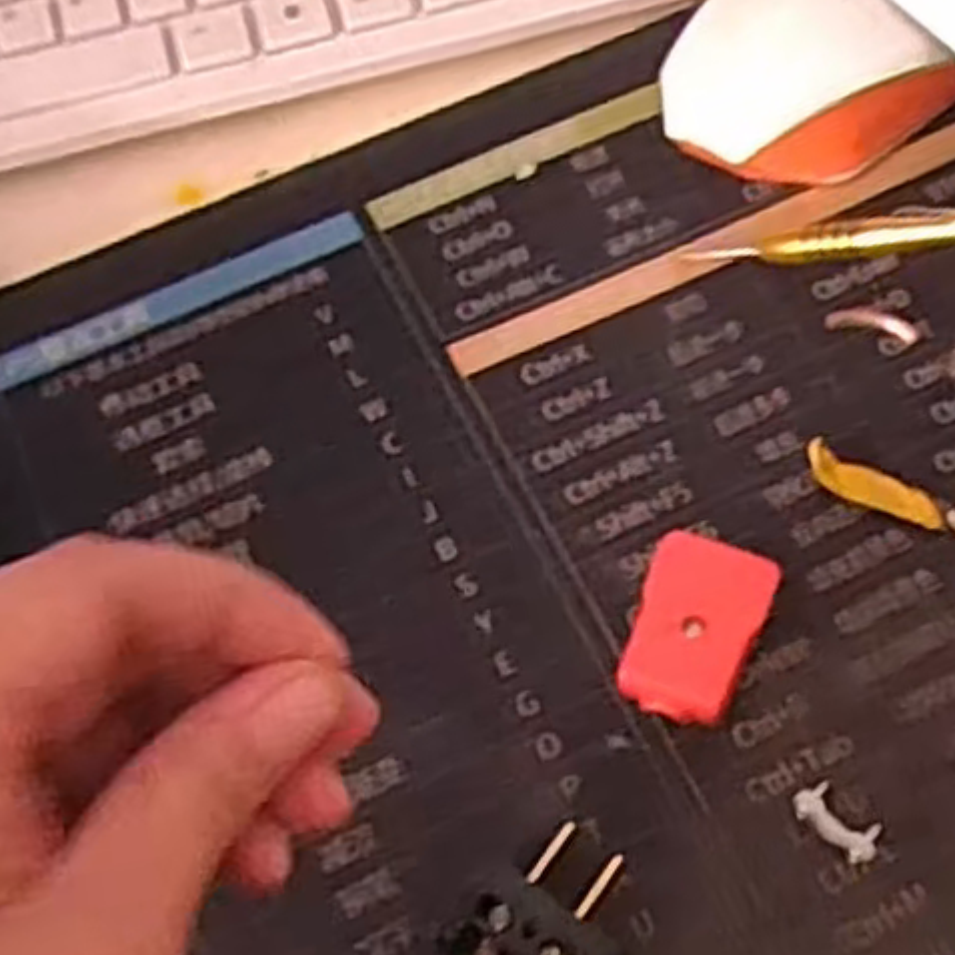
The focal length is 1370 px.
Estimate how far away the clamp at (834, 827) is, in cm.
30.5
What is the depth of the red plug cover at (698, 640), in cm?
31.9
